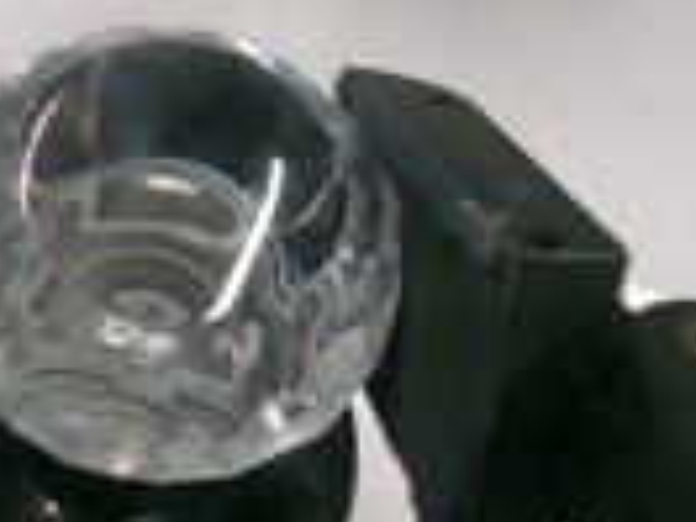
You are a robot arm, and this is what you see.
### what is distance of pixel 682,334 to the camera
Give it in cm. Round it.
8

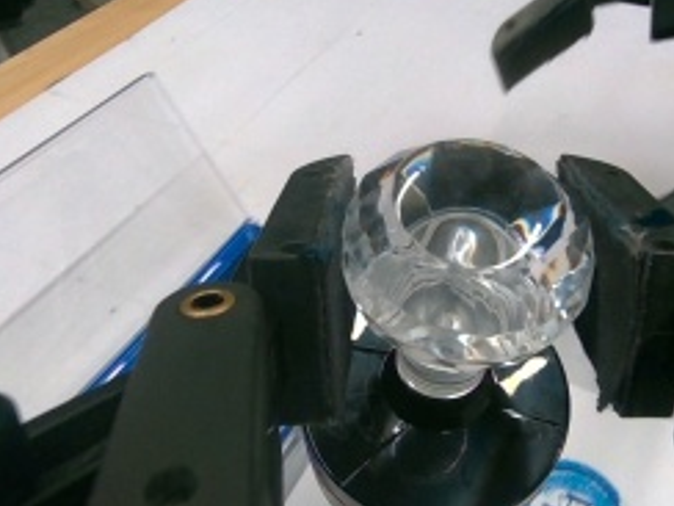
### what is distance of pixel 56,396 to the camera
Give it in cm. Round it.
27

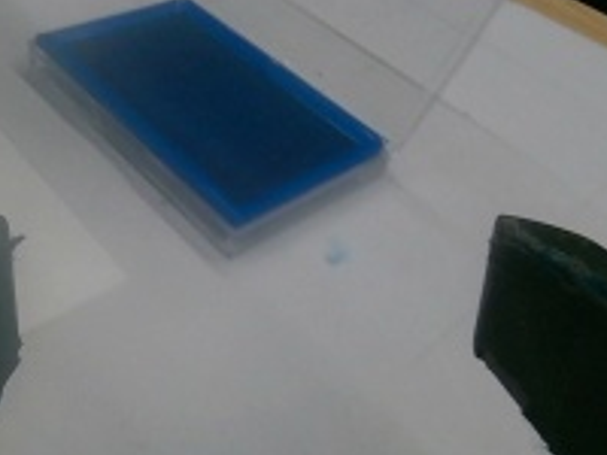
### what is distance of pixel 593,53 to the camera
Give it in cm. Round it.
41

